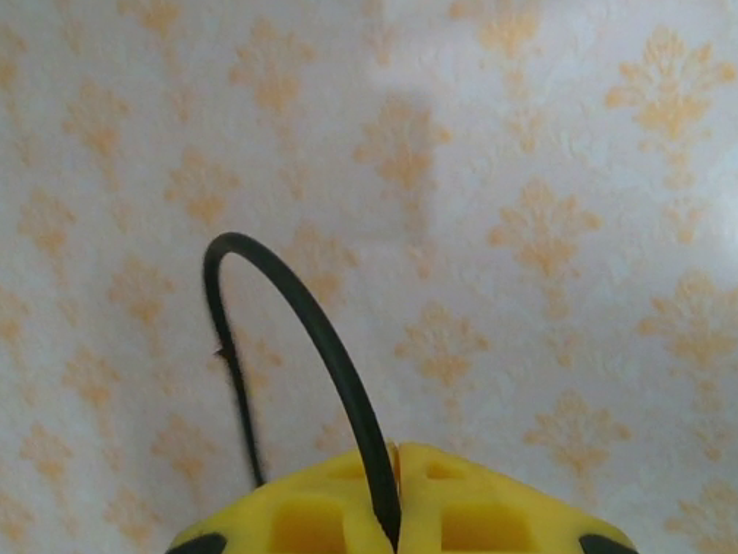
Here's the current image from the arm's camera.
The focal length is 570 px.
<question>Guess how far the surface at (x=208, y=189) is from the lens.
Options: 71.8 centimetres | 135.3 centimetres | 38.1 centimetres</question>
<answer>38.1 centimetres</answer>
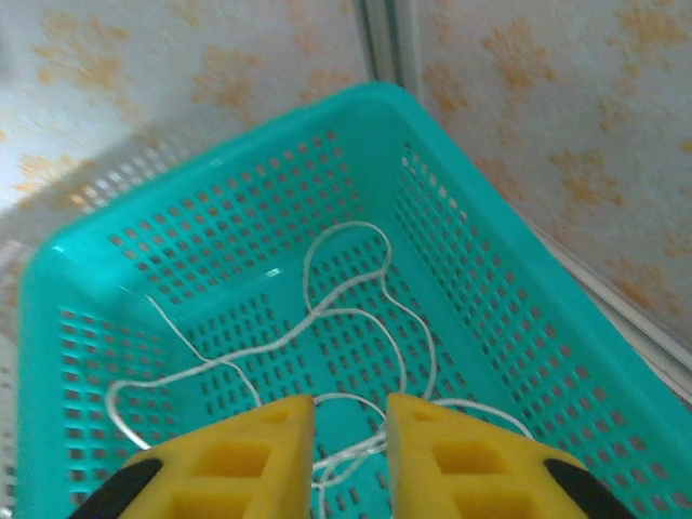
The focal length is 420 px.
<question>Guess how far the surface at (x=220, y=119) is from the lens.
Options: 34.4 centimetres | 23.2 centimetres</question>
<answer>34.4 centimetres</answer>
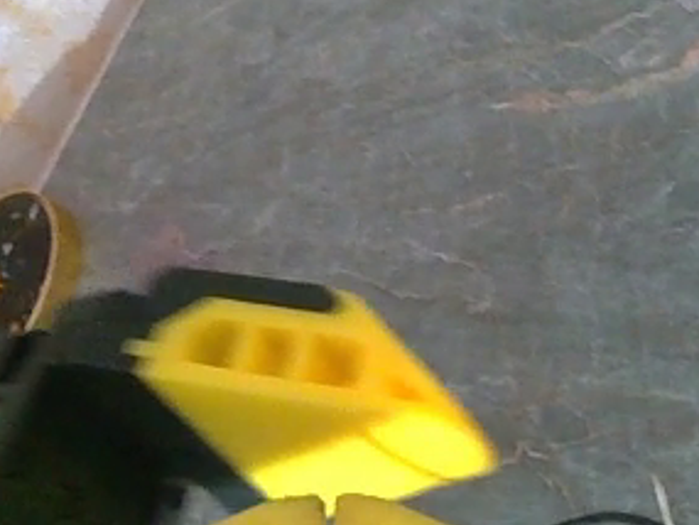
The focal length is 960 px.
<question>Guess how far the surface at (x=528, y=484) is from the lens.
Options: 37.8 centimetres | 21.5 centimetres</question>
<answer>37.8 centimetres</answer>
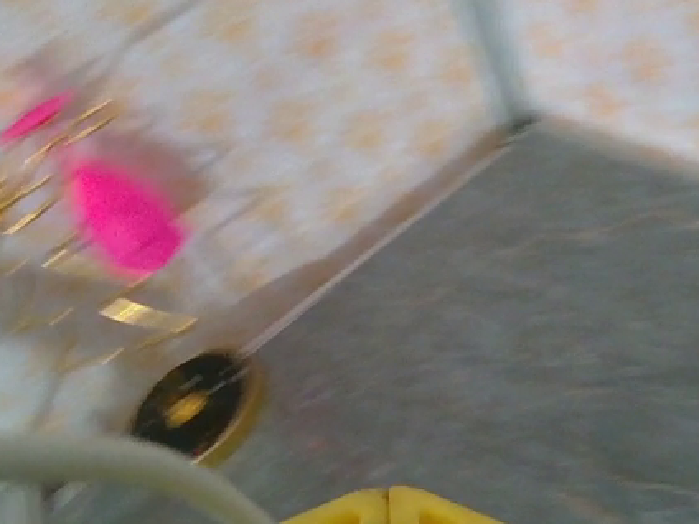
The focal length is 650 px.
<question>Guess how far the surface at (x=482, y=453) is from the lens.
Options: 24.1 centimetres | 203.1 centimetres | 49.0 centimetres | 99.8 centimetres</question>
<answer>49.0 centimetres</answer>
